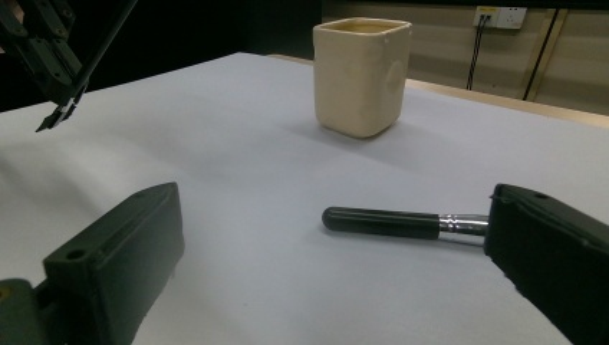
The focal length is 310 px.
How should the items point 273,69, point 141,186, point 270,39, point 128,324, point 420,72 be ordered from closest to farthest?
point 128,324 < point 141,186 < point 273,69 < point 270,39 < point 420,72

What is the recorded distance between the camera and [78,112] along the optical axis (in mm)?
446

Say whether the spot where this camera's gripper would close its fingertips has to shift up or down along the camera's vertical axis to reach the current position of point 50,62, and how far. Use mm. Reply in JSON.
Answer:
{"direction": "up", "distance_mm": 81}

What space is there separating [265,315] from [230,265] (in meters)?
0.04

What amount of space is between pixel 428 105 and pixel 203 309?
361mm

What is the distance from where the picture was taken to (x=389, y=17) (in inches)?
57.82

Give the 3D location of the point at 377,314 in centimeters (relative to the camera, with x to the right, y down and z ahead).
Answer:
(4.1, 7.9, 17.3)

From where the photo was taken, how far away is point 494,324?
164 millimetres

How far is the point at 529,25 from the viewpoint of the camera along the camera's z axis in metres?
1.17

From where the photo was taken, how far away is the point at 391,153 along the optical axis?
0.31 m

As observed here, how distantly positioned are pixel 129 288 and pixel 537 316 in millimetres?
200

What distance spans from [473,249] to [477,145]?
0.15 m

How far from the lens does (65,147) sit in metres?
0.36

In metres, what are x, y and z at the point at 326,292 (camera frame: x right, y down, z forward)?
(0.014, 0.072, 0.186)

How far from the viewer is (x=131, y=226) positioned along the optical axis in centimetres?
6.6

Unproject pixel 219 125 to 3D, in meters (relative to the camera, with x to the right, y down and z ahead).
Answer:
(-0.105, -0.058, 0.386)

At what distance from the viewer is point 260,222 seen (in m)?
0.24

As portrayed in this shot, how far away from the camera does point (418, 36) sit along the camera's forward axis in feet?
4.69

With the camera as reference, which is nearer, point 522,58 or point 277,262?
point 277,262

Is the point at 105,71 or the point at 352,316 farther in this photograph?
the point at 105,71

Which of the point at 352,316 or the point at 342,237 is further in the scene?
the point at 342,237

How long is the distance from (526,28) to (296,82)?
3.811 ft

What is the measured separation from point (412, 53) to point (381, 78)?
1.35 meters

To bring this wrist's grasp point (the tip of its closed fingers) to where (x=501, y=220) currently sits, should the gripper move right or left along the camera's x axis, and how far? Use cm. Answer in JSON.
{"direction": "right", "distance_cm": 4.4}

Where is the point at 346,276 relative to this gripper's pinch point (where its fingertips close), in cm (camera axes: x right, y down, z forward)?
(1.8, 5.7, 8.2)

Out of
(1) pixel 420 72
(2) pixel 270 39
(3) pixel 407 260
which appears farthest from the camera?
(1) pixel 420 72

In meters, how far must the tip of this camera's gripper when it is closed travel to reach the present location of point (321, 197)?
0.15
